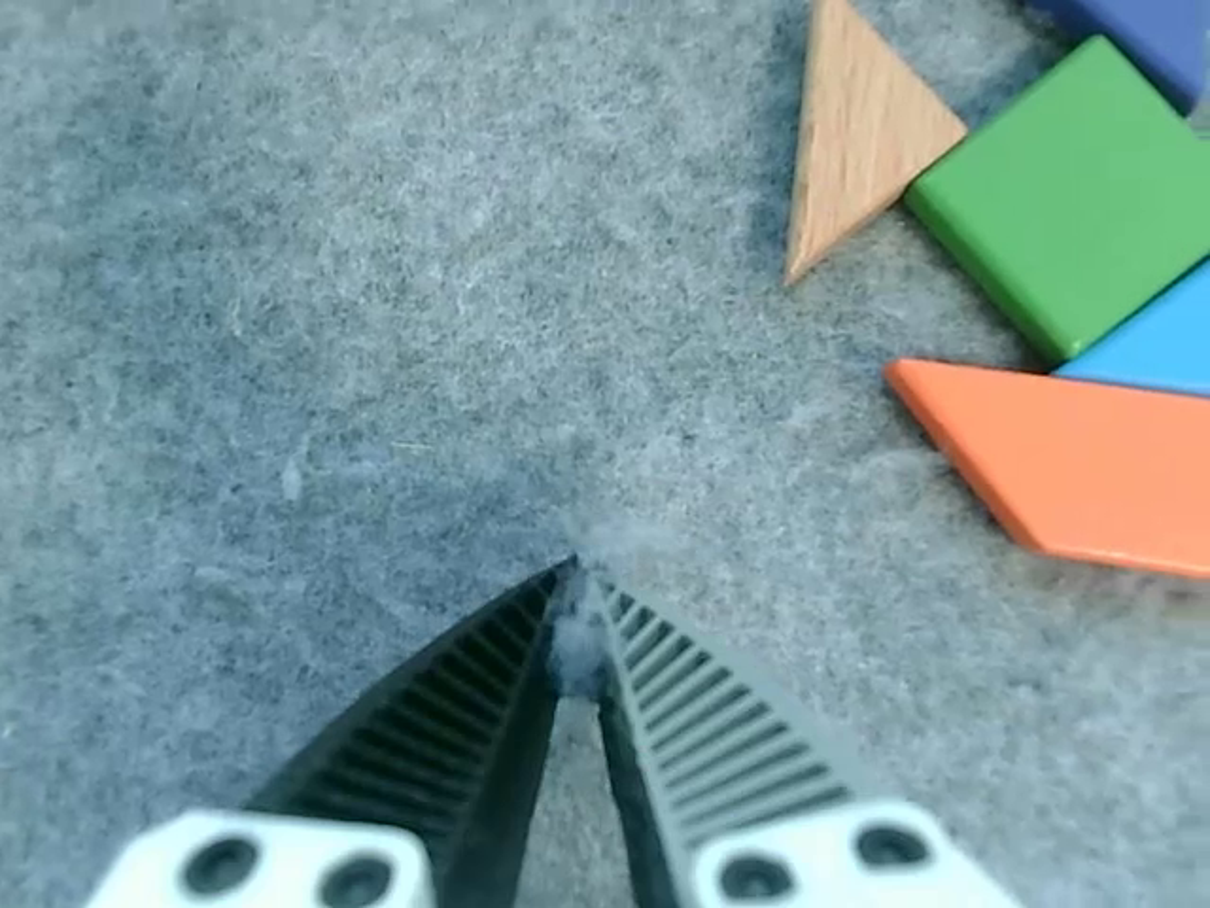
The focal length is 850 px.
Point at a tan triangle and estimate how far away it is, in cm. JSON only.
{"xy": [861, 122], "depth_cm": 12.7}
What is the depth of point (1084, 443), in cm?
11.8
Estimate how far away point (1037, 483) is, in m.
0.118
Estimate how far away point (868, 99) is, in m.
0.127
